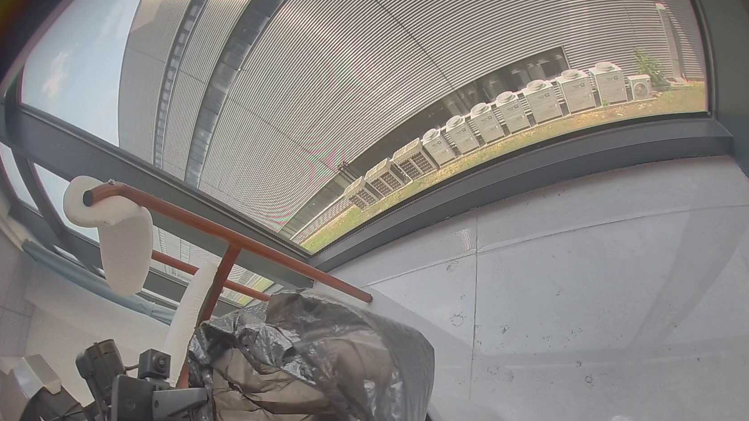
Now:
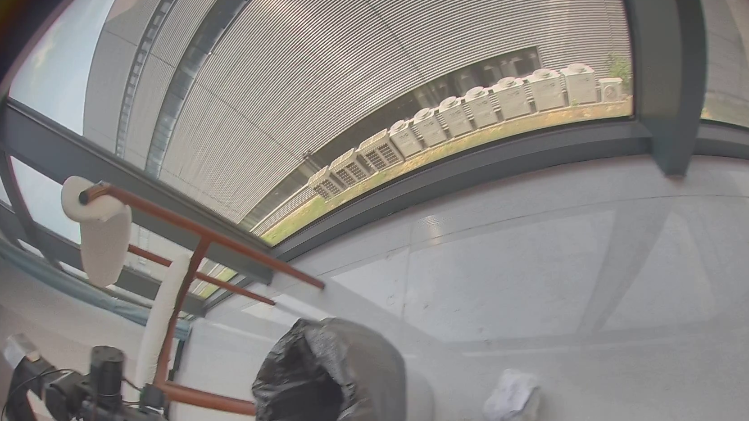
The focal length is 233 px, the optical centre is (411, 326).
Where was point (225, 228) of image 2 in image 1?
[264, 236]
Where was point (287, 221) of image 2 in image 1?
[325, 230]
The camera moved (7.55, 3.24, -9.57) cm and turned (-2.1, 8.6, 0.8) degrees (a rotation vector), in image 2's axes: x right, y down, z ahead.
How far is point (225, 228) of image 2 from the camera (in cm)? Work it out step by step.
In image 1: (264, 236)
Lens distortion: too large to triangulate
Depth by eye ≈ 76.5 cm
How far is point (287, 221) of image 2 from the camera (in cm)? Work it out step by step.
In image 1: (325, 230)
Lens distortion: too large to triangulate
Depth by eye ≈ 80.9 cm
